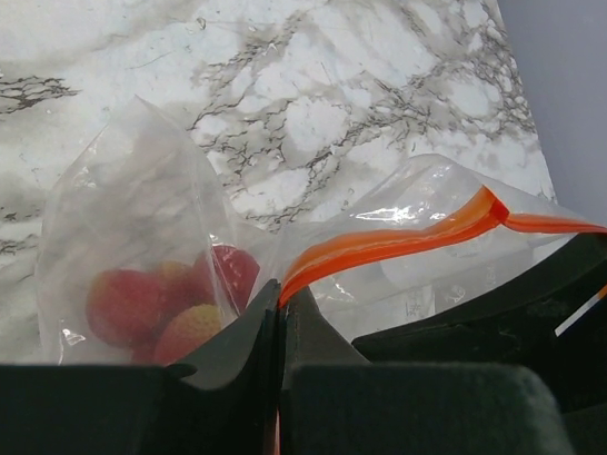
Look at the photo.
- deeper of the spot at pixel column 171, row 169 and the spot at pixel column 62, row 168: The spot at pixel column 171, row 169.
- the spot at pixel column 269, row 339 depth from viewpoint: 4 in.
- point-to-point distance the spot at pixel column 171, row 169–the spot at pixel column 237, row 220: 2 in.
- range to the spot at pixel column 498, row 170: 20 in.
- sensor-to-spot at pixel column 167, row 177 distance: 10 in.
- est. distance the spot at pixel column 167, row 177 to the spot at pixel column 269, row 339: 8 in.
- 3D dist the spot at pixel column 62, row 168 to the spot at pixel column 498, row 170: 18 in.
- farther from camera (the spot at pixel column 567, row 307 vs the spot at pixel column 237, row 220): The spot at pixel column 237, row 220.
